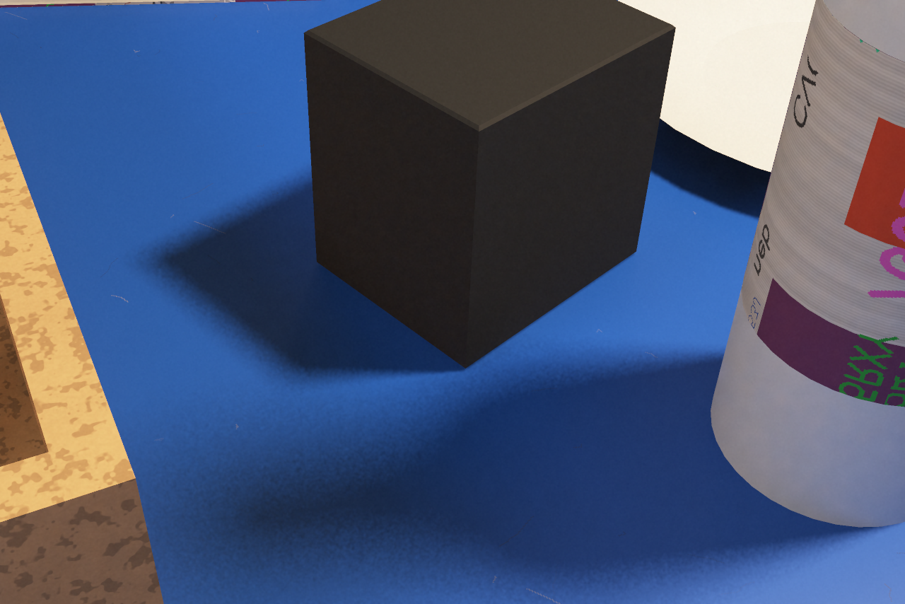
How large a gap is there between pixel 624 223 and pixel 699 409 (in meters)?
0.061

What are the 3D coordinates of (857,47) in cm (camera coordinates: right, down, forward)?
(7.2, -4.5, 20.4)

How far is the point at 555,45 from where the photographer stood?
0.282 m

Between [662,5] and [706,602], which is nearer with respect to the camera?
[706,602]

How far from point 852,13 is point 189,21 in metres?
0.296

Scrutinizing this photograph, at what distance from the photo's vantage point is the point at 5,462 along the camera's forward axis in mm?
269

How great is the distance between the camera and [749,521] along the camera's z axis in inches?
10.51

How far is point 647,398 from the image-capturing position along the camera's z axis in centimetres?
29.6

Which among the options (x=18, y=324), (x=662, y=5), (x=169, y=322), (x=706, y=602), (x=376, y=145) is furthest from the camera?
(x=662, y=5)

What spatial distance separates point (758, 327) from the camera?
25.5 centimetres

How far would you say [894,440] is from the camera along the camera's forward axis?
0.811 ft

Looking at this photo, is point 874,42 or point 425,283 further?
point 425,283

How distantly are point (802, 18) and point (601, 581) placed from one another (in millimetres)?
280

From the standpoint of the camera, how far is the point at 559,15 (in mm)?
294

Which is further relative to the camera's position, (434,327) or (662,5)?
(662,5)

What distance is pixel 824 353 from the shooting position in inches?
9.44

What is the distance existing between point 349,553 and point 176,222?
13.3cm

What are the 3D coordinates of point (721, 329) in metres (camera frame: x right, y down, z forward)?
(0.074, 0.008, 0.317)

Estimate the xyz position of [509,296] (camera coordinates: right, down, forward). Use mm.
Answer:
(15, -1, 299)

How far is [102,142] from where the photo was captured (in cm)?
37.6

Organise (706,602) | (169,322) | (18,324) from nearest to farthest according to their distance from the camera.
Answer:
(18,324)
(706,602)
(169,322)

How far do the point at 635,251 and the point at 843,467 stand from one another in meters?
0.104

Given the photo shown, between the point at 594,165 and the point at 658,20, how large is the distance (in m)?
0.040
